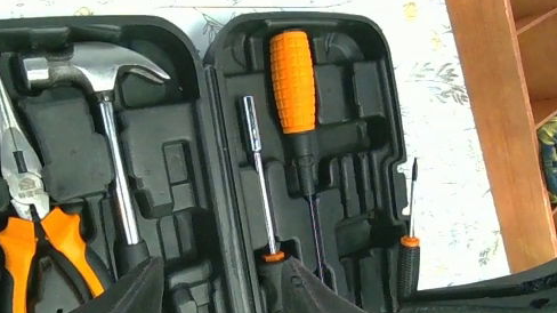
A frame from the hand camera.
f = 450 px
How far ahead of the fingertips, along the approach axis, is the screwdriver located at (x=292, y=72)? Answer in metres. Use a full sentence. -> Along the tool axis, the screwdriver located at (x=292, y=72) sits beyond the tool tip by 0.159 metres.
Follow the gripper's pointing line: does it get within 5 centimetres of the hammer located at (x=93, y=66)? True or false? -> false
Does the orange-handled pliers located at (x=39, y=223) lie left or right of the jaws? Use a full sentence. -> Relative to the end effector, the orange-handled pliers located at (x=39, y=223) falls on the left.
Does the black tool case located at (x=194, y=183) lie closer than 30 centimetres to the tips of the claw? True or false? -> true
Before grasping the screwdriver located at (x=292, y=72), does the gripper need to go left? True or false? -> false
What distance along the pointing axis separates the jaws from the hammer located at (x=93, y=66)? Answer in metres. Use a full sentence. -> Only counting the approach direction, the hammer located at (x=93, y=66) is forward of the fingertip plane by 0.115 metres.
